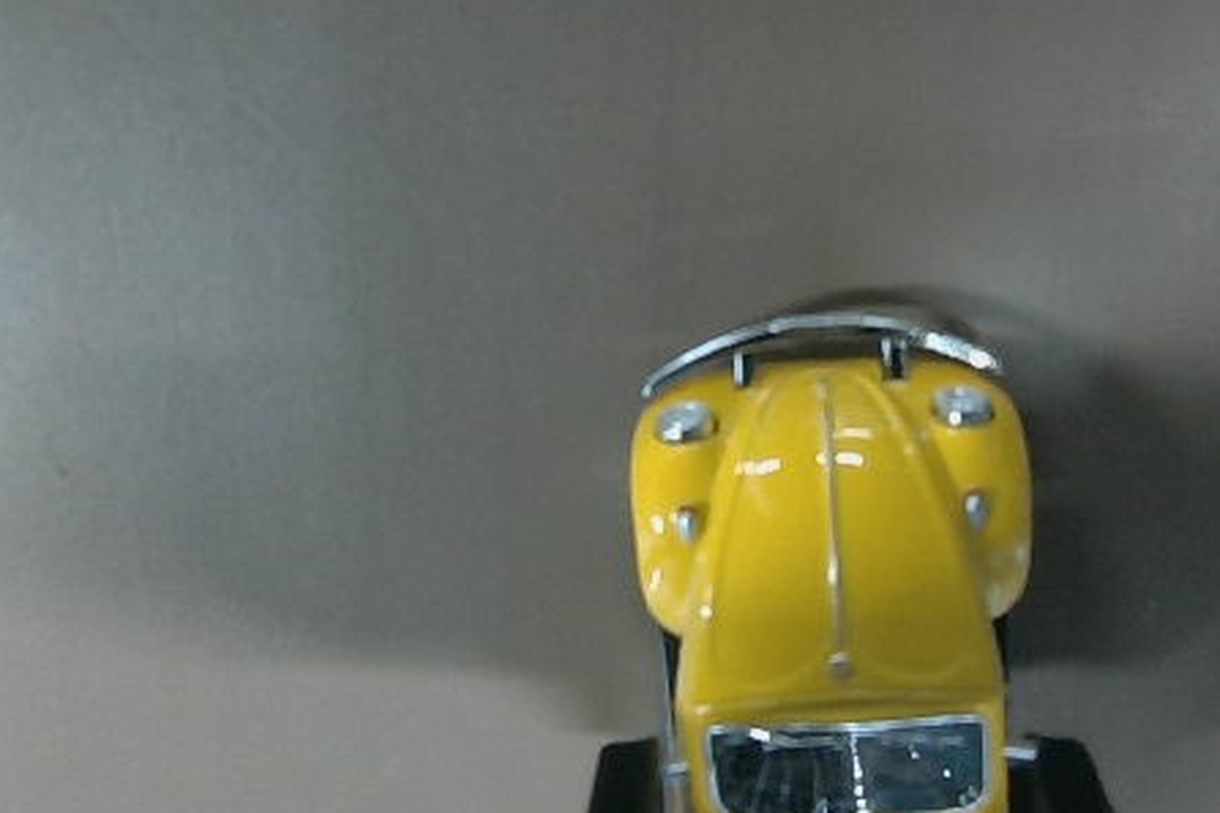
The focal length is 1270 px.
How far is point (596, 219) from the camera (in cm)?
16.3
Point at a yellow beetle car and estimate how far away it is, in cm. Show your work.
Pixel: (836, 612)
Edges: (670, 667), (1005, 667)
Apparent span = 1005 − 670 = 335 px
Physical span ≈ 3.6 cm
Depth = focal length × physical span ÷ apparent span = 1270 × 3.6 ÷ 335 = 13.6 cm
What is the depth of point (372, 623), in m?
0.177
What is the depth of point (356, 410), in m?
0.170
